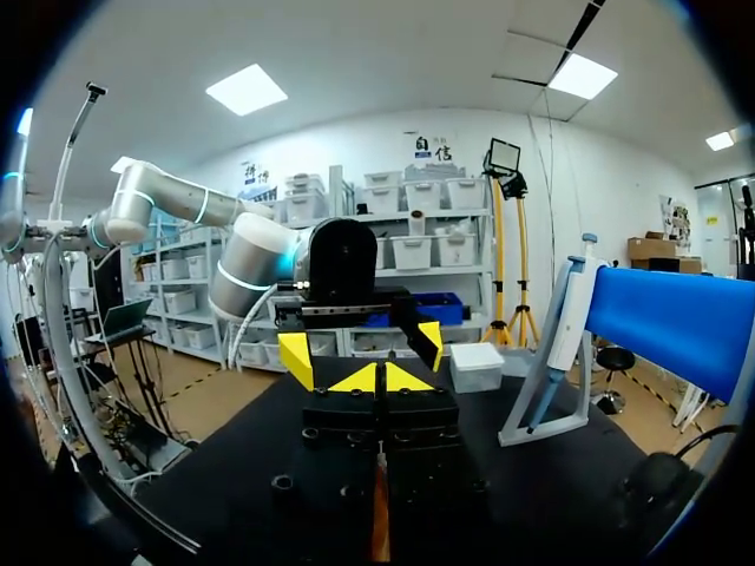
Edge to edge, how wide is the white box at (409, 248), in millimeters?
247

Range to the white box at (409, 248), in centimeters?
170.9

